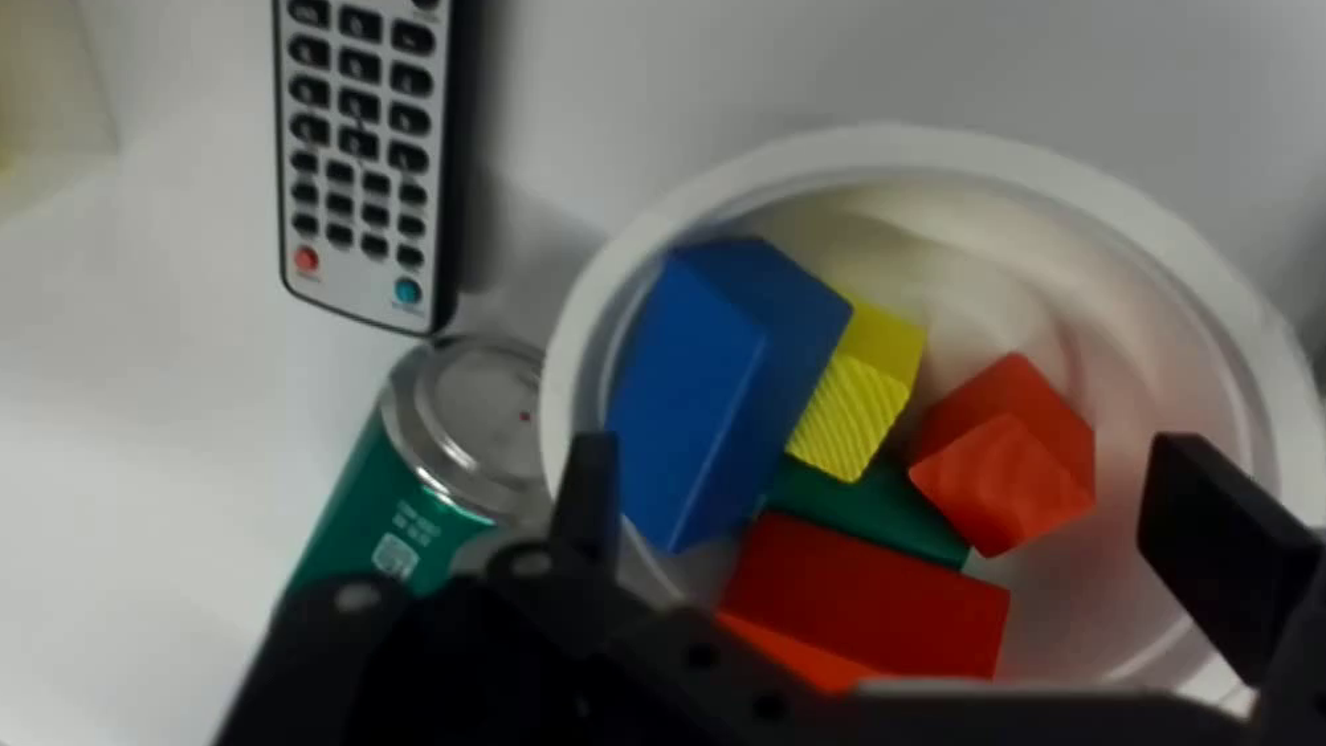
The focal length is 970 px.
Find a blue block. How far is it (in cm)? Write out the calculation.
Position in the image: (717, 376)
Endpoints: (636, 527), (780, 251)
Size in the image = sqrt((780 - 636)**2 + (527 - 251)**2) = 311 px
True size ~ 6.1 cm
Depth = focal length * true size / size in the image = 970 * 6.1 / 311 = 19.0 cm
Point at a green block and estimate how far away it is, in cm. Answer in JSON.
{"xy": [868, 513], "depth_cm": 21.7}
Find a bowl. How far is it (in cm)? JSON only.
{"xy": [874, 151], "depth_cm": 17.7}
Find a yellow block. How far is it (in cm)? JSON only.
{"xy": [863, 398], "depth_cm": 20.6}
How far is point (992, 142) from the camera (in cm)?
17.6
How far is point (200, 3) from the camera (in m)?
0.256
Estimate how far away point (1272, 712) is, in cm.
8.3
